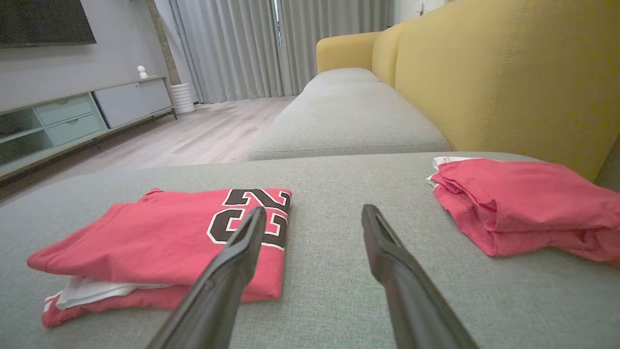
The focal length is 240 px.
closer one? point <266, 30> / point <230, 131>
Point <230, 131>
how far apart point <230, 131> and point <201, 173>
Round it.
1.9 m
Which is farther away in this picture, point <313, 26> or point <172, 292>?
Point <313, 26>
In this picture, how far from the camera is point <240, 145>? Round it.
1.8 m
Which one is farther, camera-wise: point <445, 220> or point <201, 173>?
Point <201, 173>
